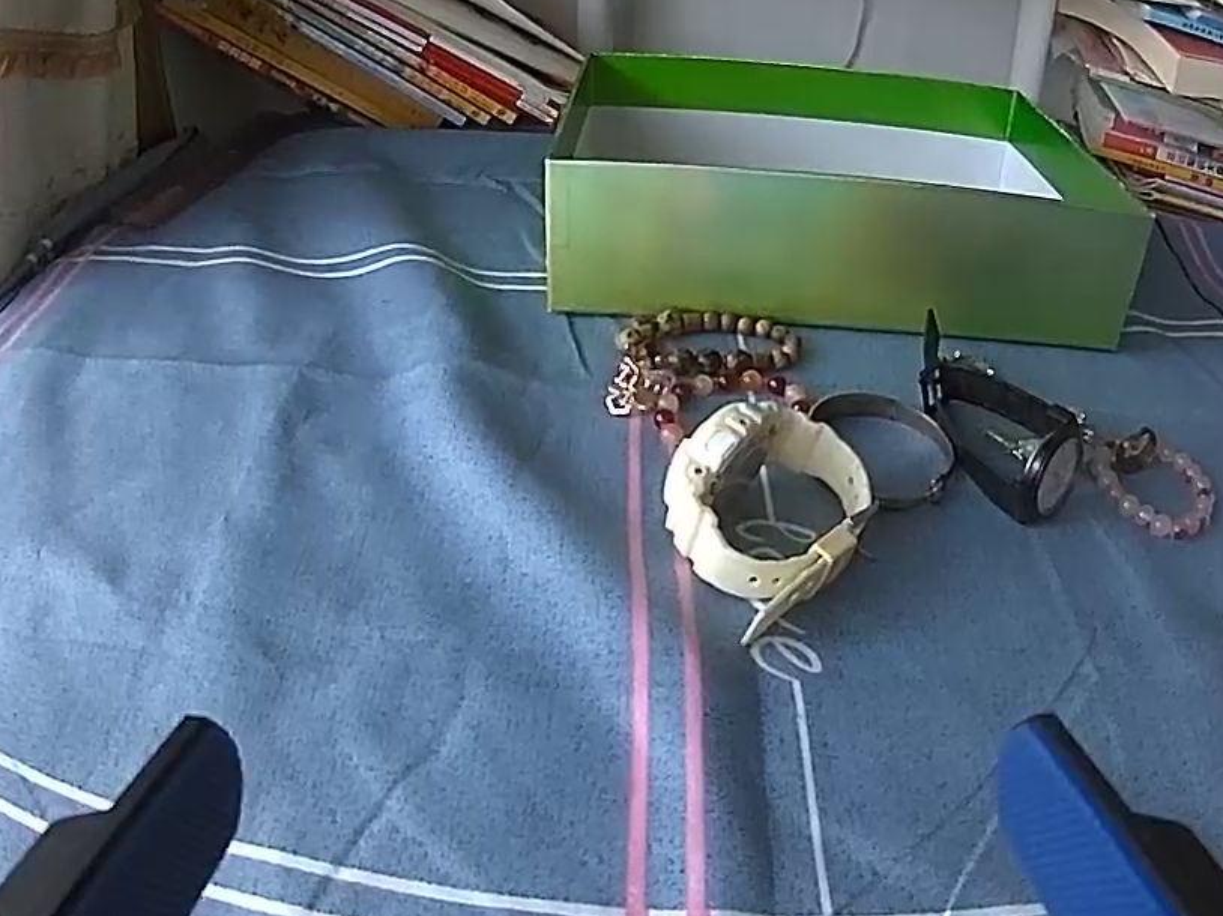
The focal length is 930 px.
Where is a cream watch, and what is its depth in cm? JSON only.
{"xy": [742, 437], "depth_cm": 27.8}
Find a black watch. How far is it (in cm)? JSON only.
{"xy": [1034, 485], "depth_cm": 29.2}
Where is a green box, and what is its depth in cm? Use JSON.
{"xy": [742, 186], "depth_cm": 36.8}
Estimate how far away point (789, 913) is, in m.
0.195
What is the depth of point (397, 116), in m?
0.608
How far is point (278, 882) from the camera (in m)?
0.197
